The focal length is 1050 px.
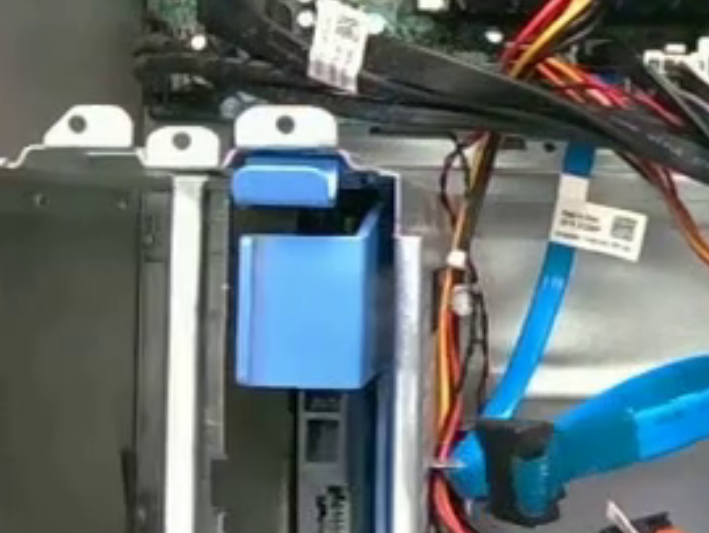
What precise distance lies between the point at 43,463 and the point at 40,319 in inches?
1.39

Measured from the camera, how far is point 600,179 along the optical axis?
31.7 cm

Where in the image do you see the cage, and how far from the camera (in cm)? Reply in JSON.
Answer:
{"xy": [179, 345], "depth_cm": 18.8}

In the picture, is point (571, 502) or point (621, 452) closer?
point (621, 452)

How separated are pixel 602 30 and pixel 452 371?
0.380 ft

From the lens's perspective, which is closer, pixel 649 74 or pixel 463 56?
pixel 649 74

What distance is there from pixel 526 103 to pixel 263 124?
0.281ft

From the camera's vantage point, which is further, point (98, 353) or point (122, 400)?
point (122, 400)

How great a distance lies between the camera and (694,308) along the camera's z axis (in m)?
0.32

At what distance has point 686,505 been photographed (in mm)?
324

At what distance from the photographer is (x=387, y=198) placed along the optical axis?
0.19 metres

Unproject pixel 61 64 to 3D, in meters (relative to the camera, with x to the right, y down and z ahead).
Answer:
(-0.069, -0.049, 0.260)

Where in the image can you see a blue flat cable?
(615,418)

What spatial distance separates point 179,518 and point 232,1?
0.448 ft

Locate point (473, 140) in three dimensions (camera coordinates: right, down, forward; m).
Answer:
(0.031, -0.032, 0.266)

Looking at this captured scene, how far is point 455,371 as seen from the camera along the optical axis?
0.27 metres

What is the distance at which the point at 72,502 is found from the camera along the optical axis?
29.0 centimetres

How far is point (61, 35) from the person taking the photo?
0.26 metres

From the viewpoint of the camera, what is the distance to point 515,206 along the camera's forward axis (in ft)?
1.06
